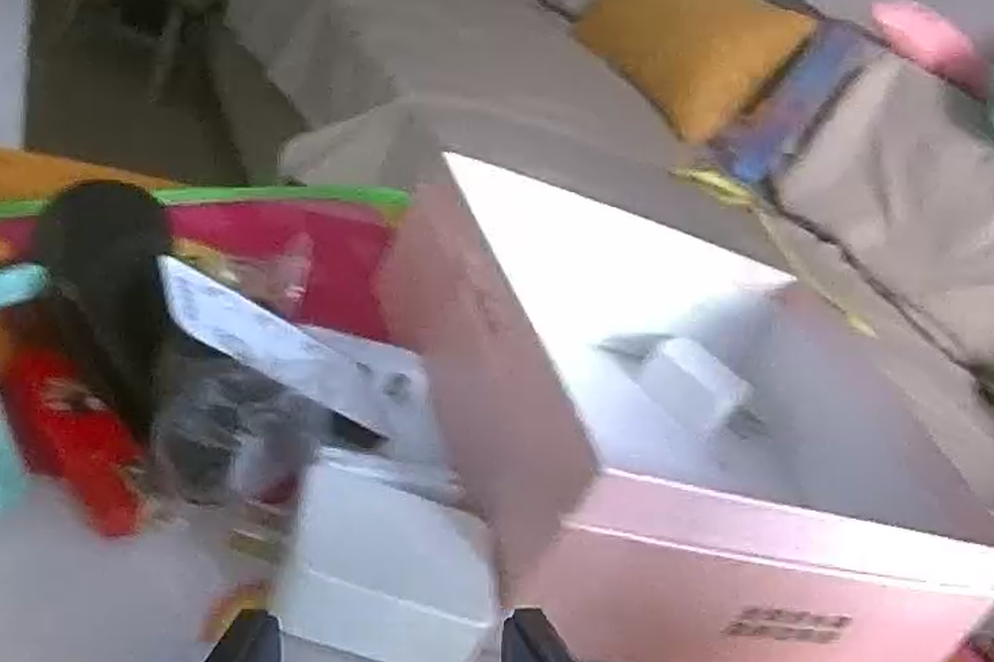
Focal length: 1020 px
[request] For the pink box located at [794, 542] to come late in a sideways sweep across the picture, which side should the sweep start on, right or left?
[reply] Left
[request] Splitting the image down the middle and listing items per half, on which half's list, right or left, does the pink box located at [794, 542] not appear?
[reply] Left
